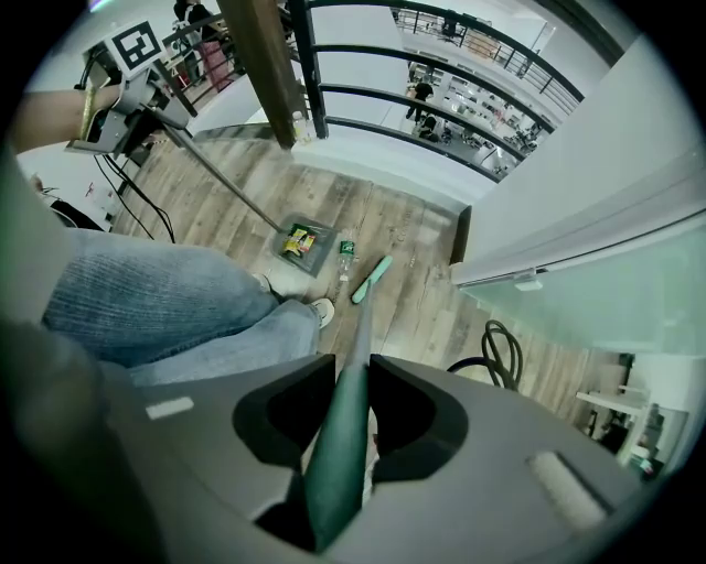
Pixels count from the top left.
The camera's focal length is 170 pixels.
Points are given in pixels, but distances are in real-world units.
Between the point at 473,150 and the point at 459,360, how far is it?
That's roughly 630.1 cm.
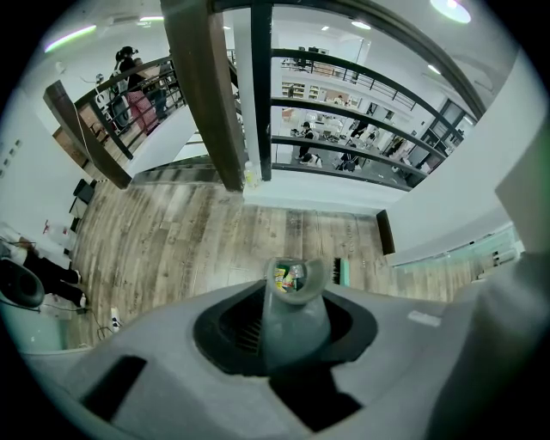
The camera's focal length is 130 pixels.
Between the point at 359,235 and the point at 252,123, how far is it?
That's roughly 103.7 cm.
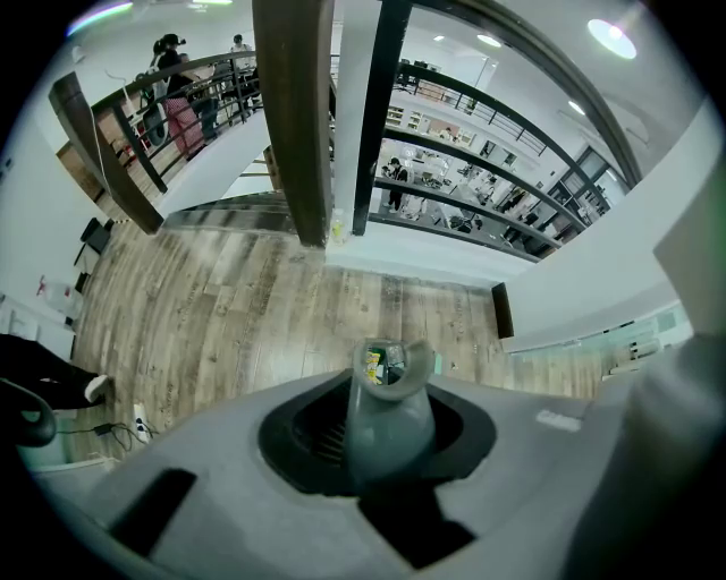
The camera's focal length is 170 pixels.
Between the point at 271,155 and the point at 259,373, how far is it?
That's roughly 354.6 cm.
